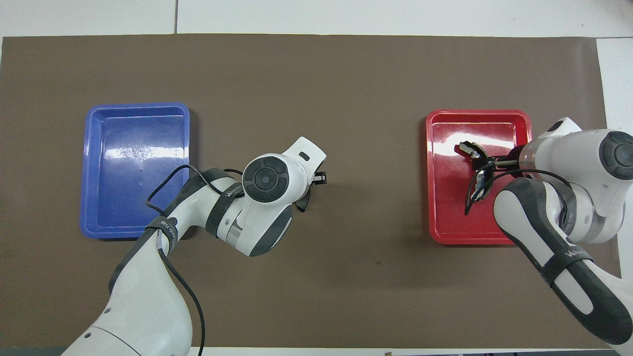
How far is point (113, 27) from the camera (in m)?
0.916
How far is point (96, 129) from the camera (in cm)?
85.8
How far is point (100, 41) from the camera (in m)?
0.910
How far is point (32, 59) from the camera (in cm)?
91.3
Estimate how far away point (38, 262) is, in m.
0.837
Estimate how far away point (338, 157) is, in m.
0.869
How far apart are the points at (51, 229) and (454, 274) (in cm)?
100.4
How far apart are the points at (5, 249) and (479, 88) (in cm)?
126.7
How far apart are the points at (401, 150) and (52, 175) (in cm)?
89.3
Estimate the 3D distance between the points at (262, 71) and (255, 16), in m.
0.160
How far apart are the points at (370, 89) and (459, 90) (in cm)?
23.0
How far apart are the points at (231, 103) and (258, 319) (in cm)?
54.5
